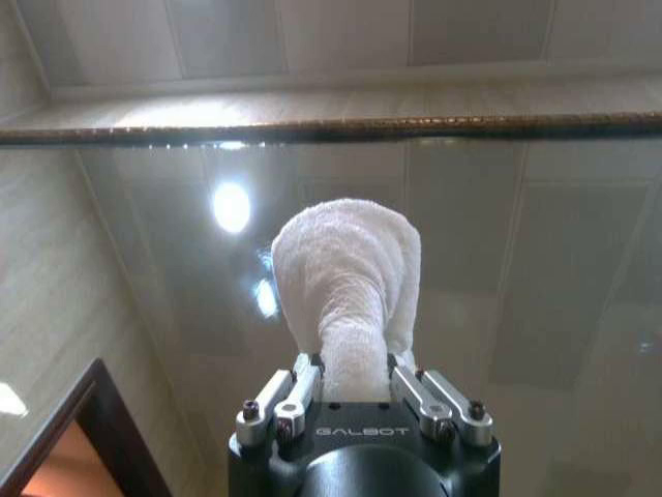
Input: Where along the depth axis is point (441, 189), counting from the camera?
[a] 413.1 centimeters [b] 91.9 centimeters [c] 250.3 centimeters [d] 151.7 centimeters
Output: [b]
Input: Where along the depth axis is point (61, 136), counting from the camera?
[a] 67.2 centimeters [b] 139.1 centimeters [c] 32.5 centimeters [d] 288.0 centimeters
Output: [a]
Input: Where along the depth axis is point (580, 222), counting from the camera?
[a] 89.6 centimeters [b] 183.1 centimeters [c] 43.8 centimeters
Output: [a]
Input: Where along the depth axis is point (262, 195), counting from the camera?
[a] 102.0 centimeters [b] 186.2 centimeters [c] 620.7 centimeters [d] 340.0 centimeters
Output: [a]
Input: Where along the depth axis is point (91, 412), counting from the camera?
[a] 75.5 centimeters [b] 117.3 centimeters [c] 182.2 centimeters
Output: [b]
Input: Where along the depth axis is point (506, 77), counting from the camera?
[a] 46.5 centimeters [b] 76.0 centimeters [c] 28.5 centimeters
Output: [b]
